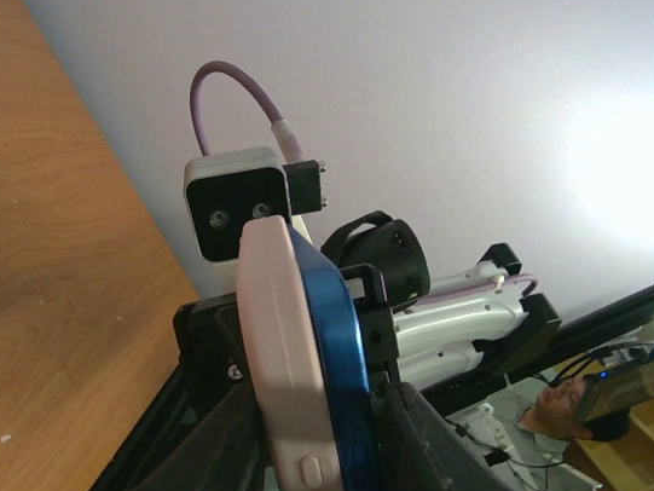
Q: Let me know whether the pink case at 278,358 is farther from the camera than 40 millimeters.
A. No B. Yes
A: B.
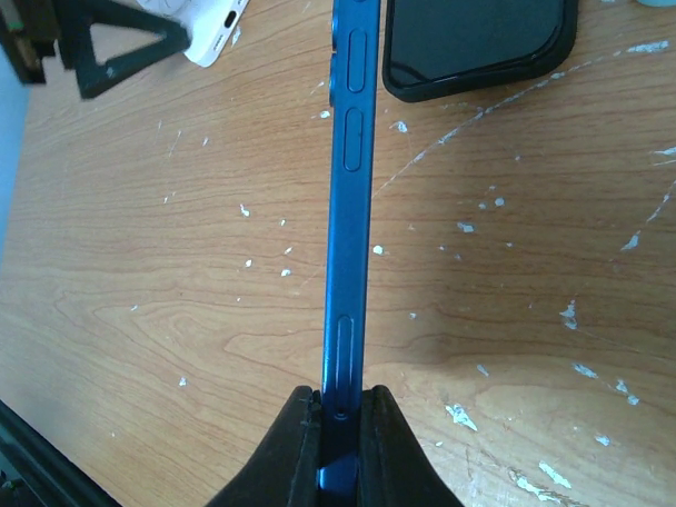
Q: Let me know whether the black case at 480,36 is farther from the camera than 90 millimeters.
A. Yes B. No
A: A.
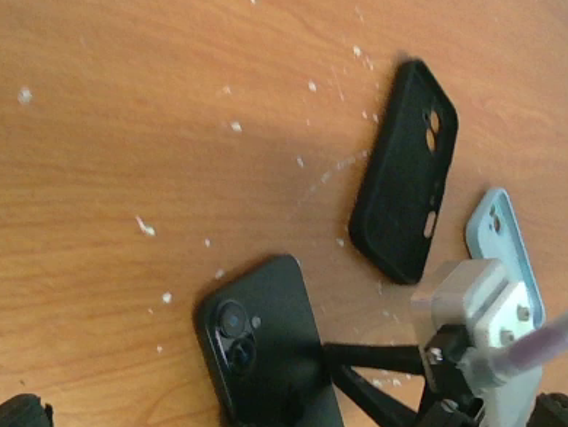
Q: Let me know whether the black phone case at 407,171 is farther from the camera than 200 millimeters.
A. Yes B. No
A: A.
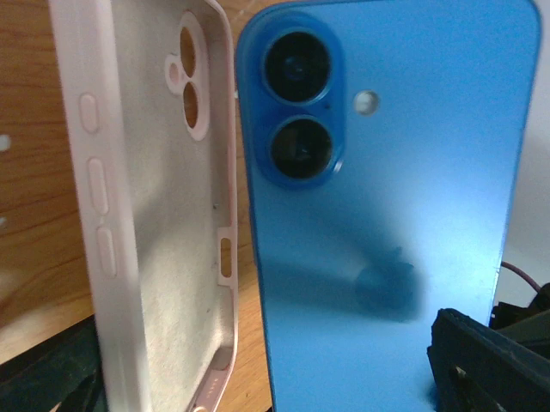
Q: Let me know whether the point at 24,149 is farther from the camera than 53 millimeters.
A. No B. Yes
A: B.
